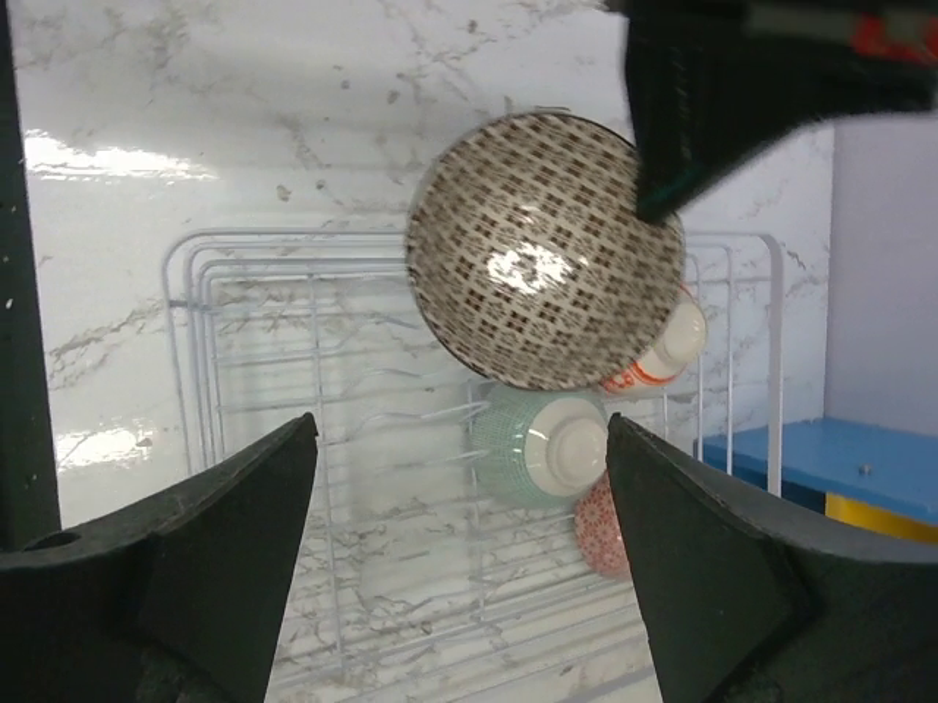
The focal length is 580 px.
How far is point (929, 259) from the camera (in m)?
0.534
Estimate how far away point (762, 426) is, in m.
0.587
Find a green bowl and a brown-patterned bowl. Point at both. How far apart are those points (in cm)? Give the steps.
Green bowl: at (503, 432), depth ~ 39.7 cm
Brown-patterned bowl: at (543, 281), depth ~ 21.8 cm
Gap in the image plane ~ 8.2 cm
Depth gap = 39.7 - 21.8 = 17.9 cm
Straight-line distance = sqrt(gap in the image plane**2 + depth gap**2) = sqrt(8.2**2 + 17.9**2) = 19.7 cm
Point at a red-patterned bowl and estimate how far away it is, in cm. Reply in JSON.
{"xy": [601, 542], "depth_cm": 44.5}
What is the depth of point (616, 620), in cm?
52.6
